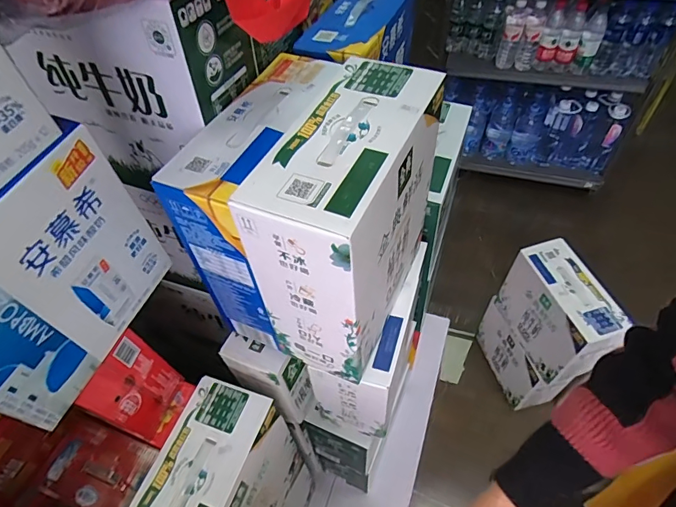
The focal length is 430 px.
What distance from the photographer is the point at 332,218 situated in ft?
1.190

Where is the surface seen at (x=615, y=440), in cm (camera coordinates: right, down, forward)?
(24.1, 16.2, 37.7)

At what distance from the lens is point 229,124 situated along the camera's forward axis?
1.590ft

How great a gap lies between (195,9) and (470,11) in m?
1.315

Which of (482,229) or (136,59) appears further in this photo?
(482,229)

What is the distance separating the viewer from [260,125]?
477 millimetres

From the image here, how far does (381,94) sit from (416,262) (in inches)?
12.21

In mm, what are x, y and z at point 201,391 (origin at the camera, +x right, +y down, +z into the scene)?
(-205, 207, 651)

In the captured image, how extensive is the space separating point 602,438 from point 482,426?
0.966 metres

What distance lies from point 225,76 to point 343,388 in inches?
17.24

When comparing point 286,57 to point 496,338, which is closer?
point 286,57

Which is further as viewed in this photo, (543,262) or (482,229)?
(482,229)

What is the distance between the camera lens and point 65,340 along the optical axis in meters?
0.436

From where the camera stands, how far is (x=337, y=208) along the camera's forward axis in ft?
1.209

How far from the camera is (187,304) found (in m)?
0.881

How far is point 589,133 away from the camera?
1.568 metres

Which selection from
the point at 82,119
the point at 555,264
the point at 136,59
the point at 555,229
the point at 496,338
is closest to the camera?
the point at 136,59

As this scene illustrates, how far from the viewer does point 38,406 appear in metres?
0.428

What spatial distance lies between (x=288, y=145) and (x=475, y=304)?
1403 millimetres

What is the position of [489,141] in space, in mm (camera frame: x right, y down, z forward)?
(597, -439, 1708)

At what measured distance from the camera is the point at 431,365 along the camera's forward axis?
1.279m

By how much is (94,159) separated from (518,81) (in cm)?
148.5

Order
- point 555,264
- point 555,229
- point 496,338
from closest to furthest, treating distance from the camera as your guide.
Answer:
point 555,264 → point 496,338 → point 555,229
